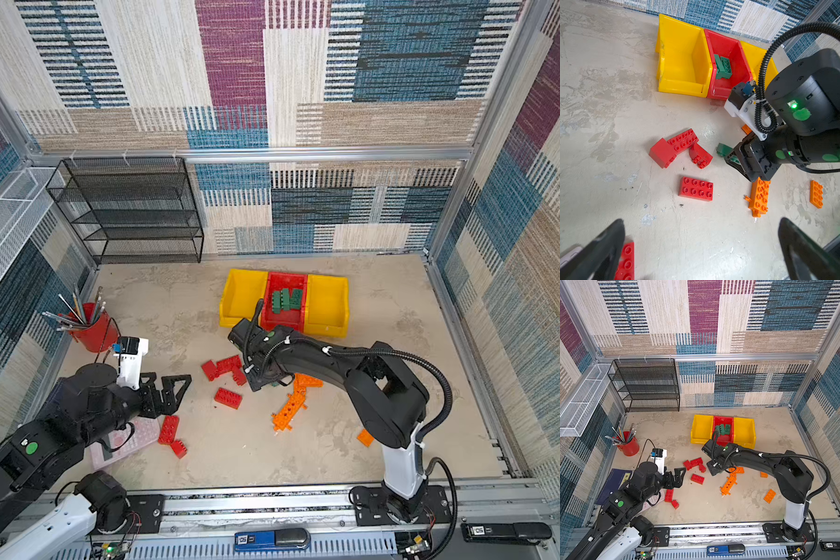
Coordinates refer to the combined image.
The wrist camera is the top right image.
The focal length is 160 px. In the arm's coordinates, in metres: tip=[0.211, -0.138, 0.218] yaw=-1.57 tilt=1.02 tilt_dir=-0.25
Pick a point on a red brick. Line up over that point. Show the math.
Red brick: at (625, 259)
Where the gripper would land: (652, 228)
Error right in the picture ≈ -0.035 m
Error up in the picture ≈ -0.036 m
Picture right, in the arm's axes = (cos(yaw), sin(yaw)) = (cos(-1.57), sin(-1.57)) = (0.001, -1.000)
Picture up, in the arm's axes = (-sin(yaw), cos(yaw)) = (1.000, 0.001)
Move = error right * picture right + error up * picture up = -0.035 * (0.001, -1.000) + (-0.036) * (1.000, 0.001) = (-0.036, 0.035) m
New position = tip + move = (0.211, -0.138) + (-0.036, 0.035) = (0.175, -0.103) m
Length of the move = sqrt((-0.036)^2 + 0.035^2) = 0.050 m
Lined up to begin with (within 0.02 m)? 0.050 >= 0.02, so no
